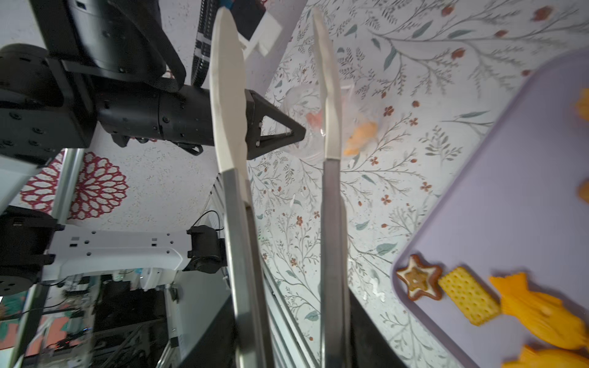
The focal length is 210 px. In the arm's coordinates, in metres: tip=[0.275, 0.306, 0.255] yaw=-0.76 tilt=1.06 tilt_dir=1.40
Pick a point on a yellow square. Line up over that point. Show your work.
Yellow square: pixel (468, 295)
Going straight down, the gripper lands at: (426, 275)
Error right in the picture ≈ 0.035 m
Error up in the picture ≈ -0.016 m
Picture right, in the arm's axes = (cos(yaw), sin(yaw)) = (cos(-0.76), sin(-0.76)) = (0.725, -0.689)
Picture up, in the arm's axes = (-sin(yaw), cos(yaw)) = (0.689, 0.725)
Move = error right · picture right + error up · picture up = 0.035 · (0.725, -0.689) + (-0.016) · (0.689, 0.725) = (0.014, -0.036) m
Goal = tip + move = (0.275, 0.306) + (0.014, -0.036) = (0.289, 0.270) m
Distance to move = √(0.014² + (-0.036)²) = 0.039 m
Lined up before the move (within 0.02 m)? 0.039 ≥ 0.02, so no
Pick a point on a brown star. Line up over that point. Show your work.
Brown star: pixel (419, 281)
Going straight down, the gripper lands at: (426, 275)
Error right in the picture ≈ -0.008 m
Error up in the picture ≈ -0.006 m
Picture right, in the arm's axes = (cos(yaw), sin(yaw)) = (cos(-0.76), sin(-0.76)) = (0.725, -0.689)
Picture up, in the arm's axes = (-sin(yaw), cos(yaw)) = (0.689, 0.725)
Move = error right · picture right + error up · picture up = -0.008 · (0.725, -0.689) + (-0.006) · (0.689, 0.725) = (-0.010, 0.001) m
Goal = tip + move = (0.275, 0.306) + (-0.010, 0.001) = (0.265, 0.307) m
Distance to move = √((-0.010)² + 0.001²) = 0.010 m
Lined up before the move (within 0.02 m)? 0.010 < 0.02, so yes
